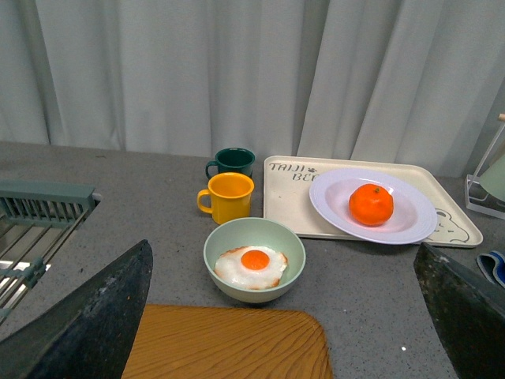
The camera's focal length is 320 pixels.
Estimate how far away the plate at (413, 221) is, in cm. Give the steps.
Physical size ≈ 22.5 cm
Opposite edges: (310, 185), (435, 226)
Size in the image = sqrt((435 - 310)^2 + (226 - 185)^2) = 132 px
Distance = focal length * physical size / size in the image = 320 * 22.5 / 132 = 54.5 cm
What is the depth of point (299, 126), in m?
0.70
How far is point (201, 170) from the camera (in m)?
0.70
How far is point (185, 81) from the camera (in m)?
0.65
